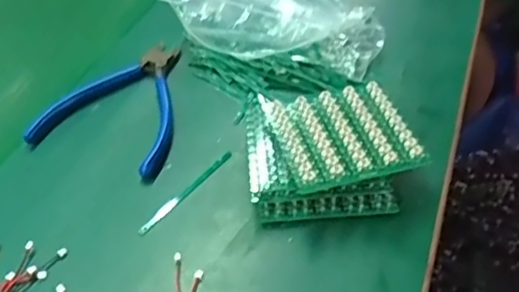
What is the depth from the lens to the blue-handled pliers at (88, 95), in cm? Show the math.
Edge pixels: (25, 132), (174, 132)
Physical size parallel to the image plane ~ 11.5 cm
Size in the image = 174 - 25 = 149 px
Focal length ~ 600 px
Distance = focal length * physical size / size in the image = 600 * 11.5 / 149 = 46.3 cm
